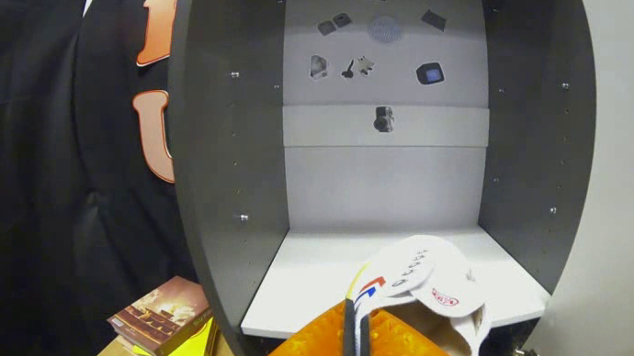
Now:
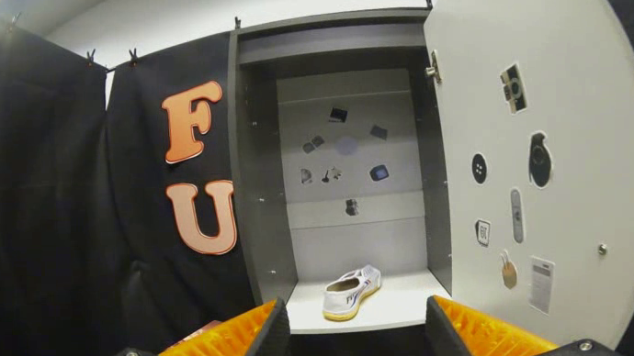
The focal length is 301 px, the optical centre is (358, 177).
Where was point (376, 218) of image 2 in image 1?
[418, 141]
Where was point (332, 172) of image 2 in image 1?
[359, 63]
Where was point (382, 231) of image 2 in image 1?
[426, 162]
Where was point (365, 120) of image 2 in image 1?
[414, 2]
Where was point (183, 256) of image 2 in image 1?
[149, 186]
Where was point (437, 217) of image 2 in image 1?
[524, 145]
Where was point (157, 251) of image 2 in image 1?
[121, 181]
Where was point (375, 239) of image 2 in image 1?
[414, 174]
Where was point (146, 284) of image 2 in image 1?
[104, 225]
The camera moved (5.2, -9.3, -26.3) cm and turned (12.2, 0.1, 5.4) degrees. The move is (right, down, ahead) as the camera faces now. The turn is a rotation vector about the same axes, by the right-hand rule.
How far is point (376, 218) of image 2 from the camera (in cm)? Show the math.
Same point in image 1: (418, 141)
Lens distortion: too large to triangulate
Depth by eye ≈ 76.2 cm
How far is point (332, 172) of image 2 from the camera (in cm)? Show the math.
Same point in image 1: (359, 63)
Lens distortion: too large to triangulate
Depth by eye ≈ 76.1 cm
